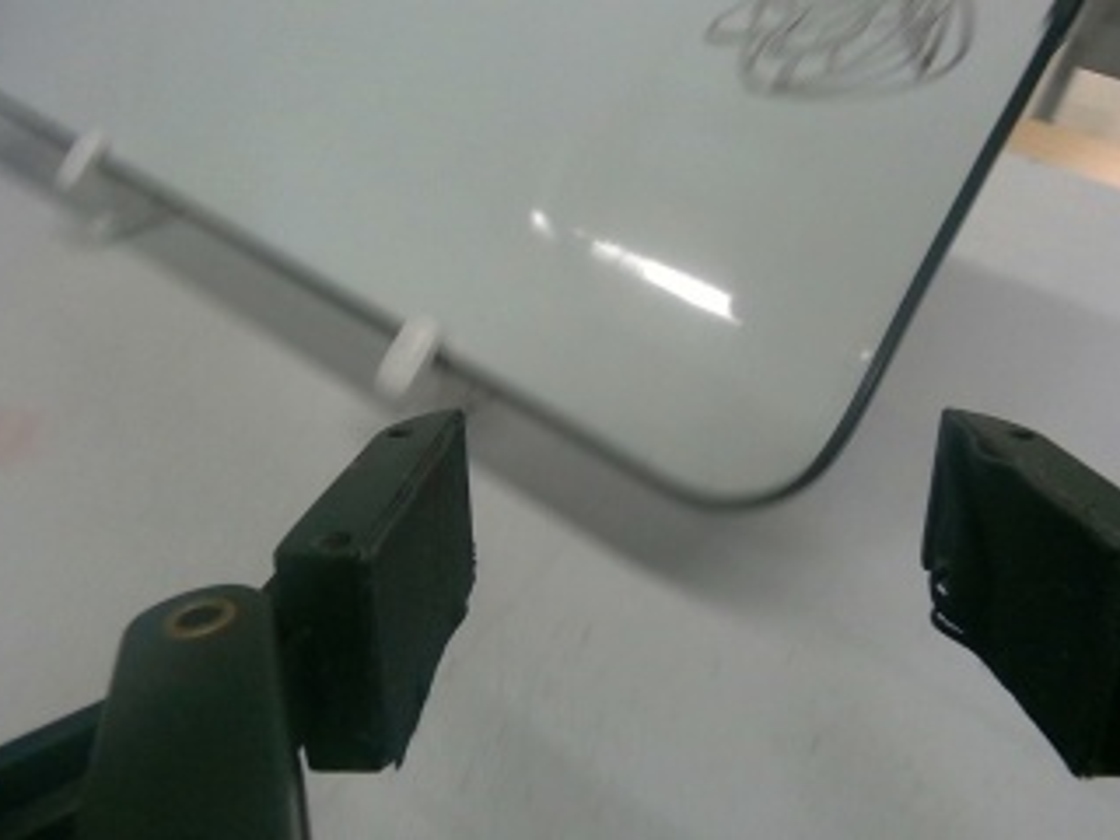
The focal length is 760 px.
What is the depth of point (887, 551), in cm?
21.7
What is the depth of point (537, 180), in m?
0.215
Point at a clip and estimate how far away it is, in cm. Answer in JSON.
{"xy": [404, 362], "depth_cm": 21.0}
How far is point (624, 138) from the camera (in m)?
0.207
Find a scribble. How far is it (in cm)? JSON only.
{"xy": [845, 40], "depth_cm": 19.2}
